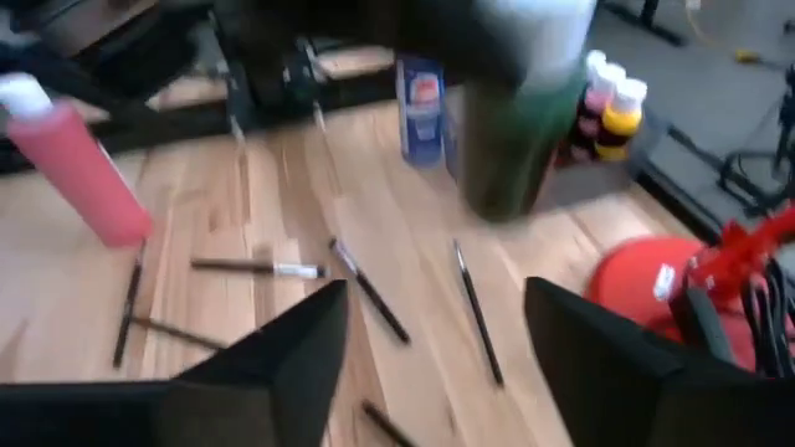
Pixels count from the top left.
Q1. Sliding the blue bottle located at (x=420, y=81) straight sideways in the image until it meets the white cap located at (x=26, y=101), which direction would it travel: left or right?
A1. Left

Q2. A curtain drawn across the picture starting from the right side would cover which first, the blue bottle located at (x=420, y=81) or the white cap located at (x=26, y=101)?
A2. The blue bottle

